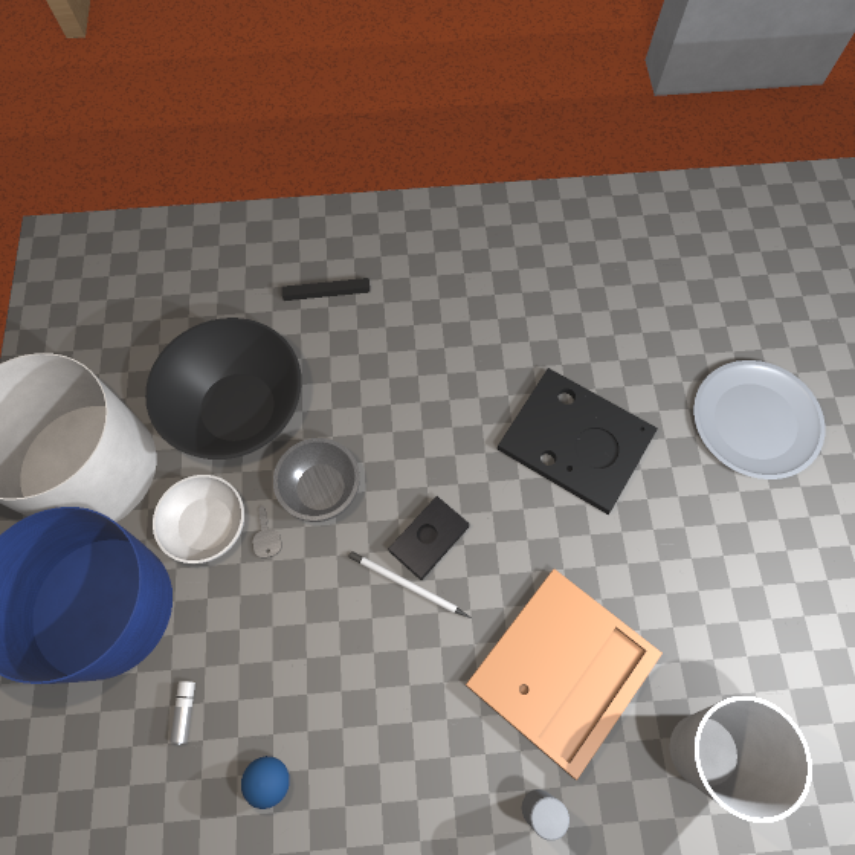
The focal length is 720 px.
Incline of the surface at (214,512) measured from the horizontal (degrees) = 0
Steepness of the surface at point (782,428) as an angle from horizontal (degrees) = 0
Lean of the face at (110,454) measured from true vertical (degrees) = 0
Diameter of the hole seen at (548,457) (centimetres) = 1.6
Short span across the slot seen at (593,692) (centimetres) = 3.3
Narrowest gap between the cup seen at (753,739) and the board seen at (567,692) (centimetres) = 4.3
